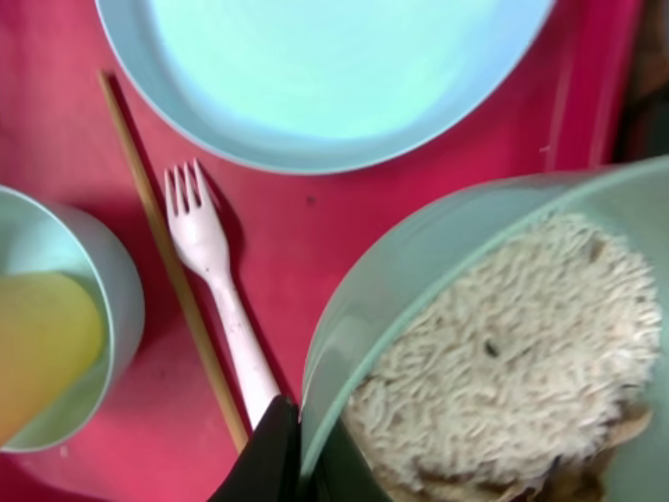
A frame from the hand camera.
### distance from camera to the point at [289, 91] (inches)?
7.7 in

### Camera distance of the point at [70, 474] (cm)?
24.5 cm

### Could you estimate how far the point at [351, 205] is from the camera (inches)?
8.0 in

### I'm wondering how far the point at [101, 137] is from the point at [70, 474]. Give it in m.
0.190 m

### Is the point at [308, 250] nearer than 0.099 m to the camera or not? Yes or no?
No

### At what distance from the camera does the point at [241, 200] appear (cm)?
20.8 cm

